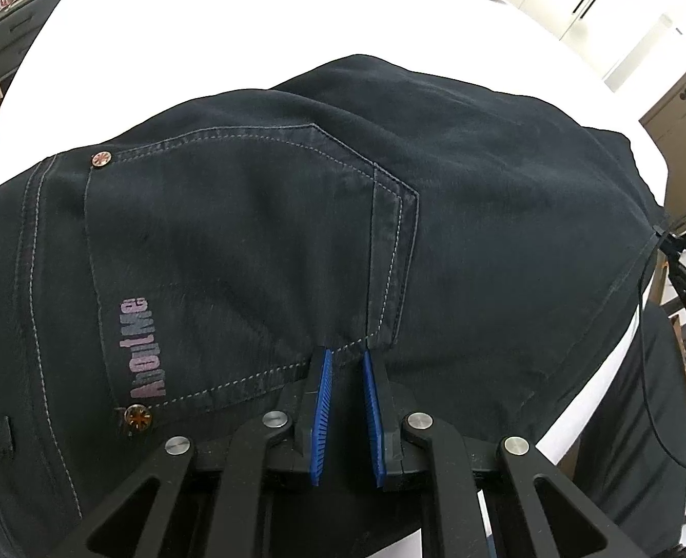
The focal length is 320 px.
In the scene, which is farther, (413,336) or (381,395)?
(413,336)

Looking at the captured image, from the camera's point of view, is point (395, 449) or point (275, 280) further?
point (275, 280)

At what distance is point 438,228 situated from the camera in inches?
5.41

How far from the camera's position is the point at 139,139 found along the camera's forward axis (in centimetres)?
11.6

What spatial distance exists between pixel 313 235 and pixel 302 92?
95mm

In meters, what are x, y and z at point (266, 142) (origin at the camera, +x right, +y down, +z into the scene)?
(-0.034, -0.060, 0.129)

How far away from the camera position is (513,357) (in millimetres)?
133

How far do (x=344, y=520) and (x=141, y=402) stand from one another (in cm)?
8.2

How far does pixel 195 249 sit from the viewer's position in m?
0.11

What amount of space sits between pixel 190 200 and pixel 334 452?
0.11 meters

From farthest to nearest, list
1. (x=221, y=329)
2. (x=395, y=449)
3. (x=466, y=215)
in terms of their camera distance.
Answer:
1. (x=466, y=215)
2. (x=221, y=329)
3. (x=395, y=449)

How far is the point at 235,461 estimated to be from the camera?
5.6 cm

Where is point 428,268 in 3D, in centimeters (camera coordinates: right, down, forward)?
(3.6, -0.4, 13.1)

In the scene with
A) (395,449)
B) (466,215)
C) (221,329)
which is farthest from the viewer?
(466,215)

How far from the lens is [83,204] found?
9.1 cm

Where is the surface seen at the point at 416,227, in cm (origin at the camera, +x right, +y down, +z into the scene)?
(3.2, -2.2, 13.5)

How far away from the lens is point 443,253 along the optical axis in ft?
0.44

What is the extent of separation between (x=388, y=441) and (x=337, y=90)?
0.17m

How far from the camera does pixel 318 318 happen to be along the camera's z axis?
4.53 inches

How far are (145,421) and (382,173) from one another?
139mm

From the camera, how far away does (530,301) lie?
0.14m

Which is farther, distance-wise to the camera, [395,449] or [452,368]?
[452,368]

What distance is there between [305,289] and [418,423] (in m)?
0.07
